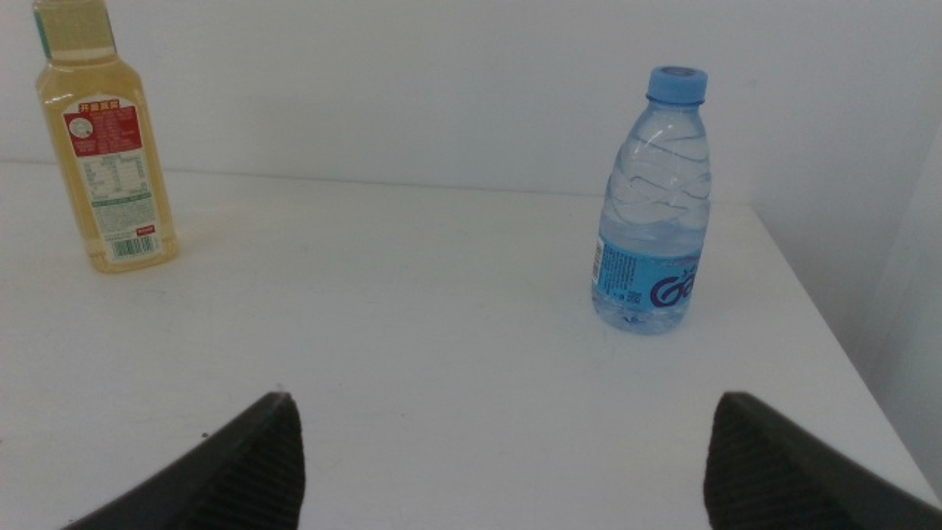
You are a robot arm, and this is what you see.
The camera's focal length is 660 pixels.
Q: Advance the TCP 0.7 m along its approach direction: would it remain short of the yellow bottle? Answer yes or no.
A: No.
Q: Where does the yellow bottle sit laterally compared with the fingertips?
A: Left by 0.243 m.
